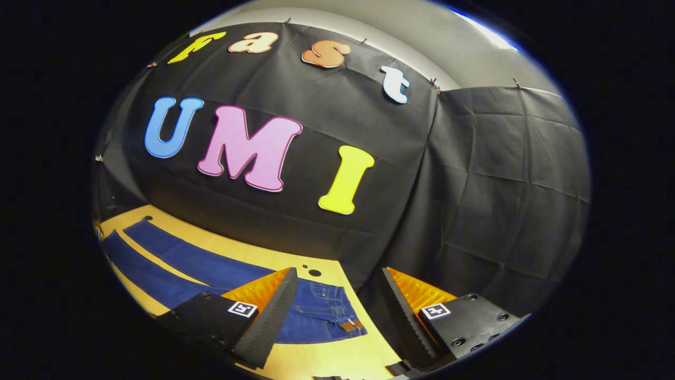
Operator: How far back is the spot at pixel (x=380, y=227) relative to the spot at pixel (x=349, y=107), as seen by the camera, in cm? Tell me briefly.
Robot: Estimated 20.4 centimetres.
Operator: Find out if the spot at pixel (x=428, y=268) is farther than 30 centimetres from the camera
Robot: yep
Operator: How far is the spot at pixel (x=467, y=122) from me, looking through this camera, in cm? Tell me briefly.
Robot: Around 60.7 centimetres.
